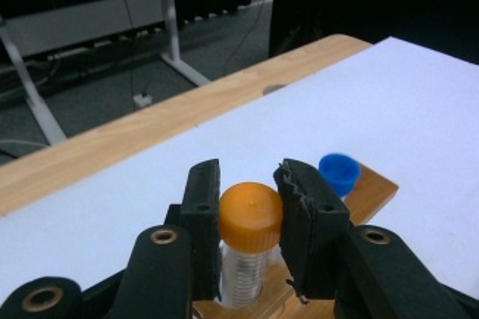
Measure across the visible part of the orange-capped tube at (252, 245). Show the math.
Actual size ~ 1.4 cm
Opposite edges: (225, 245), (275, 245)
Size in the image = 275 - 225 = 50 px
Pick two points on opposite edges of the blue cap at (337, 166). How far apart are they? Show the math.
Actual size ~ 1.7 cm
Opposite edges: (328, 154), (354, 187)
Size in the image = sqrt((354 - 328)**2 + (187 - 154)**2) = 42 px
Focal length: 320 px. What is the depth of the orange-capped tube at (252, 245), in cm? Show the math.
Distance from the camera = focal length * actual size / size in the image = 320 * 1.4 / 50 = 9.0 cm
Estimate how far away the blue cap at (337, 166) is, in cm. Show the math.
Distance from the camera = focal length * actual size / size in the image = 320 * 1.7 / 42 = 13.0 cm
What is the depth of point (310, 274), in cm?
7.4
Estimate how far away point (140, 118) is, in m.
0.40
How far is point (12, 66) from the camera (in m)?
1.75
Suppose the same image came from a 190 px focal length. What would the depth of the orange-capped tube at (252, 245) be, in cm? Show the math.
Distance from the camera = focal length * actual size / size in the image = 190 * 1.4 / 50 = 5.3 cm
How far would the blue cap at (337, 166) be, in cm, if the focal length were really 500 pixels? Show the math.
Distance from the camera = focal length * actual size / size in the image = 500 * 1.7 / 42 = 20.2 cm
